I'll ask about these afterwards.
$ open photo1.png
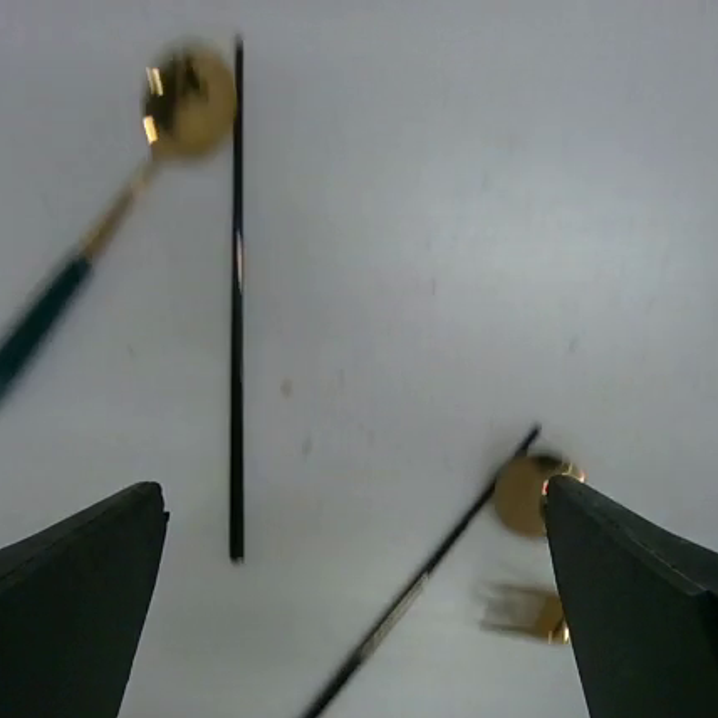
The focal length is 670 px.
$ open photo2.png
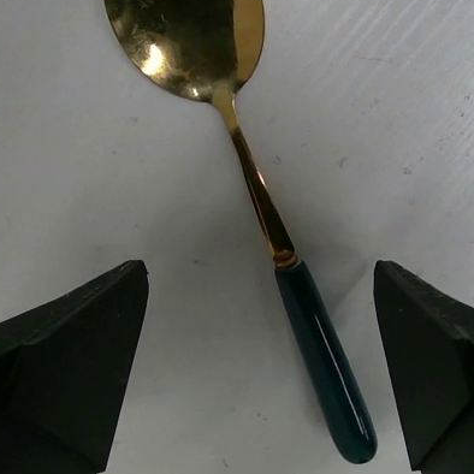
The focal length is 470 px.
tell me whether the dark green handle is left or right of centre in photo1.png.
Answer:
left
